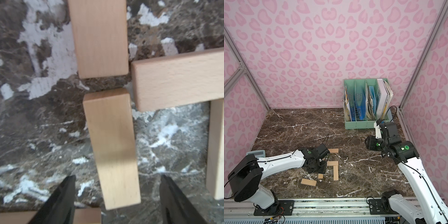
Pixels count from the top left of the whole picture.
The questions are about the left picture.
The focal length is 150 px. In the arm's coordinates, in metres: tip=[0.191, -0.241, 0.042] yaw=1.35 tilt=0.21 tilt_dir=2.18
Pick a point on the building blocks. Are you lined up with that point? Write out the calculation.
Building blocks: at (200, 77)
Where the gripper would land: (115, 167)
Offset right in the image ≈ 0.053 m
Offset up in the image ≈ 0.059 m
Image right, in the arm's axes = (cos(yaw), sin(yaw)) = (cos(1.35), sin(1.35)) = (0.219, 0.976)
Image up, in the arm's axes = (-sin(yaw), cos(yaw)) = (-0.976, 0.219)
Move = offset right × image right + offset up × image up = 0.053 × (0.219, 0.976) + 0.059 × (-0.976, 0.219) = (-0.046, 0.065) m
Target = tip + move = (0.191, -0.241) + (-0.046, 0.065) = (0.145, -0.176) m
Length of the move = √((-0.046)² + 0.065²) = 0.080 m
Lined up (within 0.02 m)? 0.080 ≥ 0.02, so no
